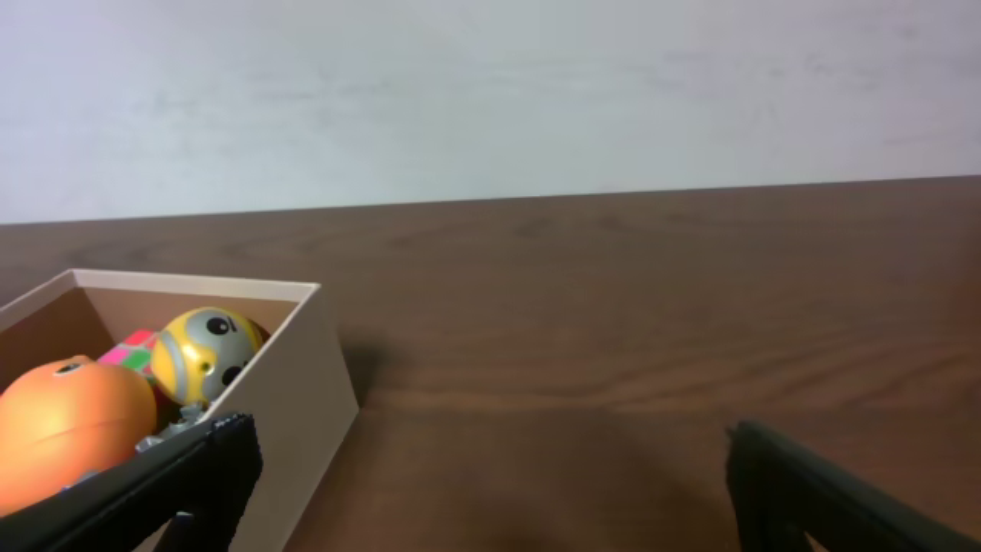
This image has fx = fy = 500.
Looking at the image, is the box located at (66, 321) situated on the gripper's left or right?
left

gripper pushed 10 cm where it points... still short of the rounded yellow toy located at (209, 342)? Write 1 for yes and 0 for no.
1

Going 20 cm along the direction the fingers point: short of the orange toy located at (77, 407) still? Write 1 for yes and 0 for no.
0

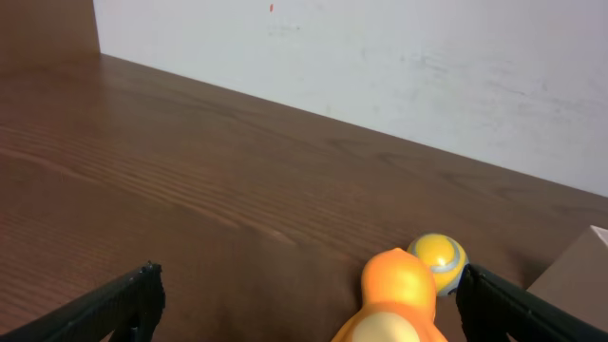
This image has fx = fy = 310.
Looking at the image, is the orange toy situated on the gripper's left or right?
right

gripper pushed 40 cm where it points... still short of the ball? Write 1 for yes and 0 for no.
0

Going 9.2 cm along the direction the fingers point: short of the orange toy still? Write 1 for yes and 0 for no.
0

